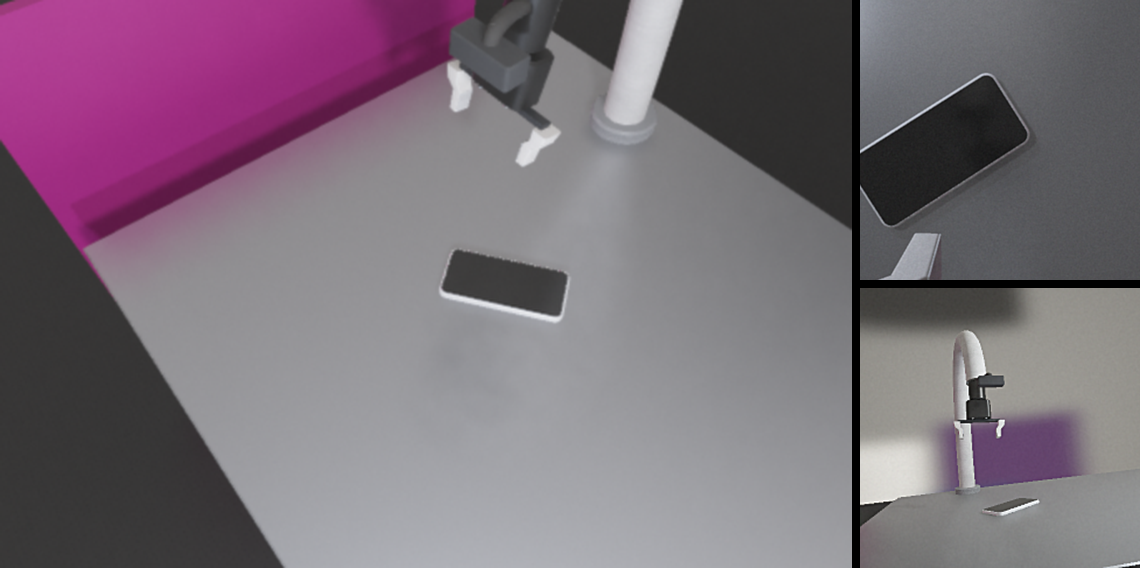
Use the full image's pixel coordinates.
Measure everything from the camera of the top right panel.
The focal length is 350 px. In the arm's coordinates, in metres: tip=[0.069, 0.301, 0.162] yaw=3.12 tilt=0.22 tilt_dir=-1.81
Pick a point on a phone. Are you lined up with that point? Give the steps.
Phone: at (938, 150)
Where the gripper would land: (1011, 172)
Gap right in the picture ~ -0.062 m
Gap up in the picture ~ 0.018 m
Picture right, in the arm's axes = (cos(yaw), sin(yaw)) = (cos(3.12), sin(3.12)) = (-1.000, 0.022)
Picture up, in the arm's axes = (-sin(yaw), cos(yaw)) = (-0.022, -1.000)
Move = gap right * picture right + gap up * picture up = -0.062 * (-1.000, 0.022) + 0.018 * (-0.022, -1.000) = (0.062, -0.019) m
Target = tip + move = (0.069, 0.301) + (0.062, -0.019) = (0.131, 0.282) m
Distance to move = sqrt(0.062**2 + (-0.019)**2) = 0.065 m
Lined up (within 0.02 m)? 0.065 >= 0.02, so no
